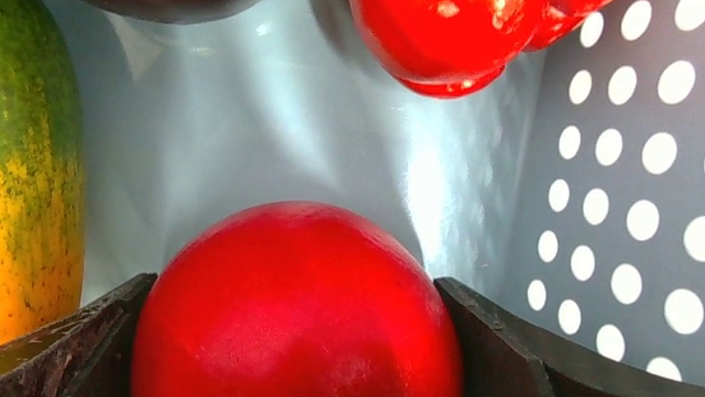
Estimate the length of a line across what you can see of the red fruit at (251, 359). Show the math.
Real size ≈ 6.7 cm
Endpoints: (134, 359), (459, 359)
Size in pixels = 459 - 134 = 325 px
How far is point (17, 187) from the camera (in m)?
0.10
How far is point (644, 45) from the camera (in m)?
0.11
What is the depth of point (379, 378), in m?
0.09
